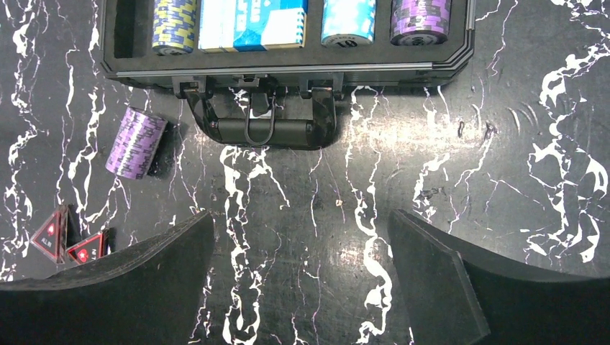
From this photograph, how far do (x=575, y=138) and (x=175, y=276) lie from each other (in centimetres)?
29.2

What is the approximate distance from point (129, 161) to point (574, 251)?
39.9cm

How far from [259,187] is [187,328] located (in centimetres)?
20.4

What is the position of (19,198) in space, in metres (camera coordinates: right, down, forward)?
(-0.377, 0.029, 0.407)

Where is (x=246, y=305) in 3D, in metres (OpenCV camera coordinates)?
(-0.060, 0.131, 0.315)

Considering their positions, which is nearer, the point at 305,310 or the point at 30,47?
the point at 305,310

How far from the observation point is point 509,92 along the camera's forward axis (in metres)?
0.251

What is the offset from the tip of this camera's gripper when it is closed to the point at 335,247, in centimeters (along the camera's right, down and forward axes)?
(3.0, 4.8, 14.0)

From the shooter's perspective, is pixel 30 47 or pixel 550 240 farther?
pixel 30 47

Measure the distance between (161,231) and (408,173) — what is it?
268mm

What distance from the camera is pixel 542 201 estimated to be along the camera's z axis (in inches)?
9.61

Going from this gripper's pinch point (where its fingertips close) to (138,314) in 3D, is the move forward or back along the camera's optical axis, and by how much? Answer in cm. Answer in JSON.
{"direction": "back", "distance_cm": 6.9}

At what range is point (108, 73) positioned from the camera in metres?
0.301

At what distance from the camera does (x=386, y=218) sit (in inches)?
10.91

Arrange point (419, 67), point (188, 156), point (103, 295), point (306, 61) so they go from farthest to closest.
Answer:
1. point (188, 156)
2. point (306, 61)
3. point (419, 67)
4. point (103, 295)

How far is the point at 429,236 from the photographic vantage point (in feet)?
0.343

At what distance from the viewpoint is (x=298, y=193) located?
0.300 metres

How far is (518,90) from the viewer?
0.817 ft

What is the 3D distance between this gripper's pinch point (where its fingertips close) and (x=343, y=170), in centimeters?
14.6

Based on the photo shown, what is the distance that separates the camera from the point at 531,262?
0.245 meters

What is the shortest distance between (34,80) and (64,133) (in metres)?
0.088

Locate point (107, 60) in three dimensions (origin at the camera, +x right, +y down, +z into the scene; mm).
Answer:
(-193, -112, 301)

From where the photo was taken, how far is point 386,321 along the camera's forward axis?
0.907 feet

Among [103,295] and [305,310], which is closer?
[103,295]

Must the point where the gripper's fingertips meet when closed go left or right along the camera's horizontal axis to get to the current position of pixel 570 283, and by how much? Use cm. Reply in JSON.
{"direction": "right", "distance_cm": 4.4}

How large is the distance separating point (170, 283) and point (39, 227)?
16.61 inches

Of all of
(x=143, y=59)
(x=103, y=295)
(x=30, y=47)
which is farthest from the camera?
(x=30, y=47)
